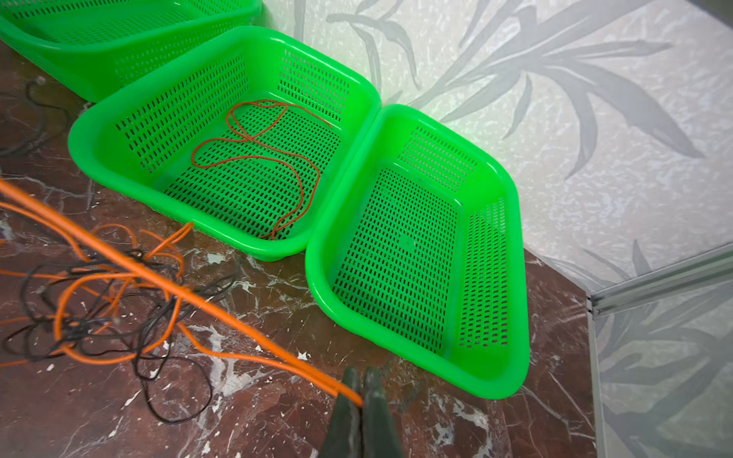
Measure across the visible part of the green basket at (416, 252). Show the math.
Physical span ≈ 26.7 cm
Edges: (334, 195), (526, 294)
Apparent span = √((526 - 334)² + (294 - 195)²) = 216 px
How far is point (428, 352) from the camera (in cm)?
24.3
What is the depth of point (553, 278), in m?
0.504
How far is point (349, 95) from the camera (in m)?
0.476
